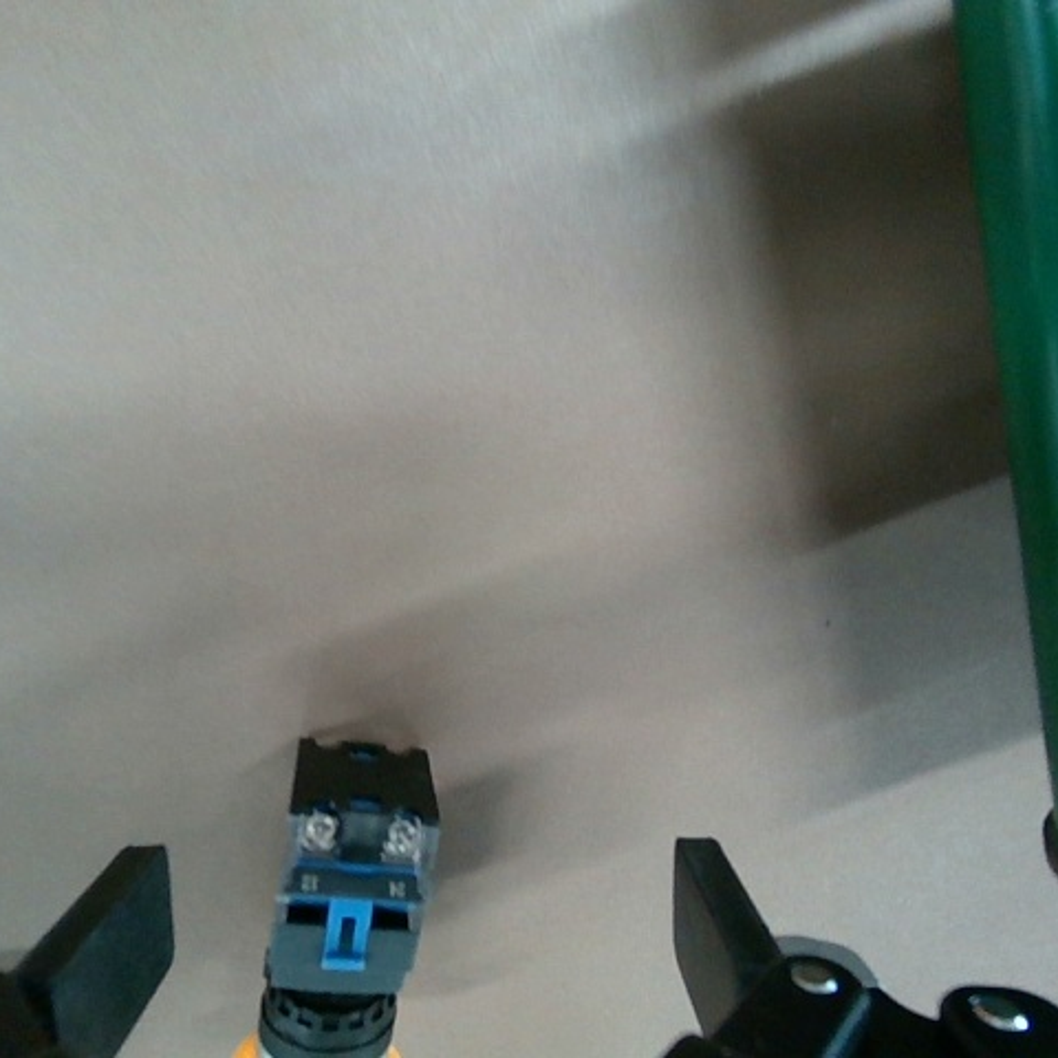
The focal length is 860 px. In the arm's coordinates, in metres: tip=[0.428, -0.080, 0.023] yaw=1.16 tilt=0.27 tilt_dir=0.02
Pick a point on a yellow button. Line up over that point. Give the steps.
Yellow button: pixel (349, 904)
Spot straight below the gripper: (426, 849)
Gap right in the picture: about -0.016 m
Gap up in the picture: about -0.008 m
Picture right, in the arm's axes = (cos(yaw), sin(yaw)) = (cos(1.16), sin(1.16)) = (0.399, 0.917)
Picture up, in the arm's axes = (-sin(yaw), cos(yaw)) = (-0.917, 0.399)
Move = gap right * picture right + gap up * picture up = -0.016 * (0.399, 0.917) + (-0.008) * (-0.917, 0.399) = (0.001, -0.018) m
Goal = tip + move = (0.428, -0.080) + (0.001, -0.018) = (0.429, -0.098) m
Length of the move = sqrt(0.001^2 + (-0.018)^2) = 0.018 m
Lined up to begin with (within 0.02 m)? 0.018 < 0.02, so yes
